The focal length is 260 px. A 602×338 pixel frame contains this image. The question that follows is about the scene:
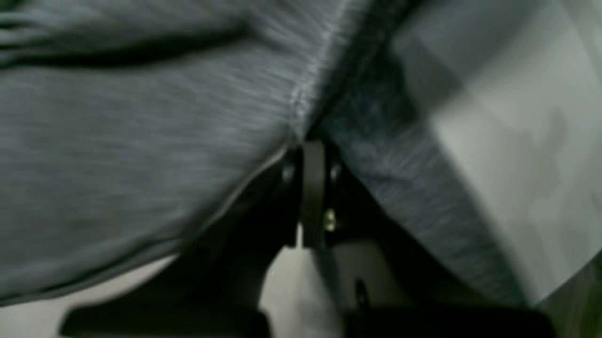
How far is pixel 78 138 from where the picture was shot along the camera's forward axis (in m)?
0.15

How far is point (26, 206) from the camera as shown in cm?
15.4

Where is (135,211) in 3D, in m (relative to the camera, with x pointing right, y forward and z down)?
(-0.101, 0.151, 0.024)

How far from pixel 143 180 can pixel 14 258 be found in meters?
0.10

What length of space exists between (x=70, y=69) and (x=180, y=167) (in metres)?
0.09

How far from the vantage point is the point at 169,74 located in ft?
0.49

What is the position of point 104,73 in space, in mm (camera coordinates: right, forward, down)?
(-120, 151, -58)

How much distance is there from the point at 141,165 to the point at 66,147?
0.161 ft

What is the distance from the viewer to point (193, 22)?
0.474ft

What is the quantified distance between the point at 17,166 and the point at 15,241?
46 mm

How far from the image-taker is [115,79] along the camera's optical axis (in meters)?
0.15

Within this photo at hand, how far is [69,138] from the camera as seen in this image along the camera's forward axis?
0.15 meters

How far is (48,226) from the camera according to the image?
15.4 cm

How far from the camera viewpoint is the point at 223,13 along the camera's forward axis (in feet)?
0.47

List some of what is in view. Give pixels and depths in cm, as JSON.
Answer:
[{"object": "t-shirt", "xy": [141, 141], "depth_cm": 15.0}]
